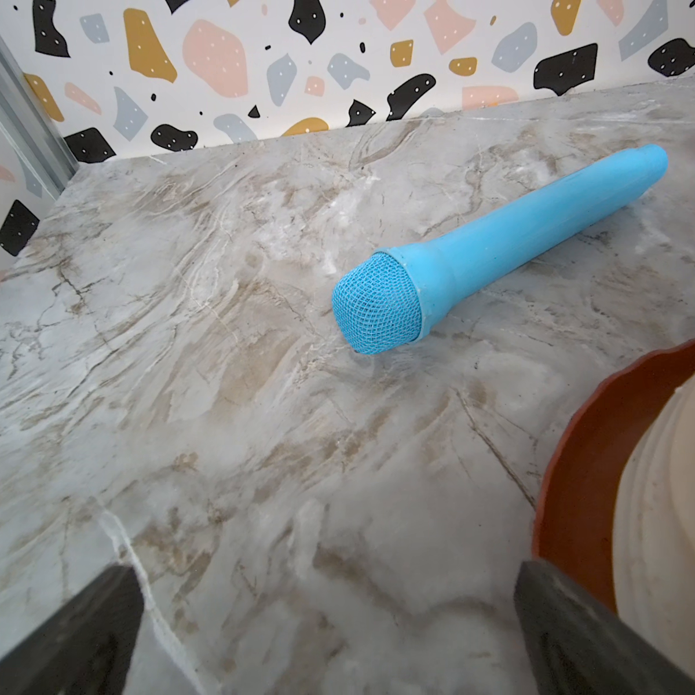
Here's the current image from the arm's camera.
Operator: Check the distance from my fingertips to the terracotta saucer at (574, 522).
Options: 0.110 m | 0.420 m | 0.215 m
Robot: 0.110 m
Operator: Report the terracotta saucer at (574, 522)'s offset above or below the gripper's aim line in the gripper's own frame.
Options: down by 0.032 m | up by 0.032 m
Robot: down by 0.032 m
